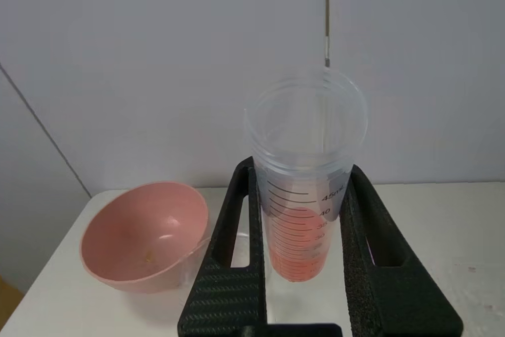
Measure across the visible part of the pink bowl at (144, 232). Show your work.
Actual size ≈ 15.0 cm
Edges: (114, 288), (174, 182)
Apparent size = √((174 - 114)² + (288 - 182)²) = 122 px
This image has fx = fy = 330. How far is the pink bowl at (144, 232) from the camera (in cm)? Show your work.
Depth = focal length · actual size / apparent size = 330 · 15.0 / 122 = 40.6 cm
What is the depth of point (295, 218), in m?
0.11
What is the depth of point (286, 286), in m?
0.38
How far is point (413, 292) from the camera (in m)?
0.07
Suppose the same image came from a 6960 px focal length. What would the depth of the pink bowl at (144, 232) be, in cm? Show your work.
Depth = focal length · actual size / apparent size = 6960 · 15.0 / 122 = 855.7 cm
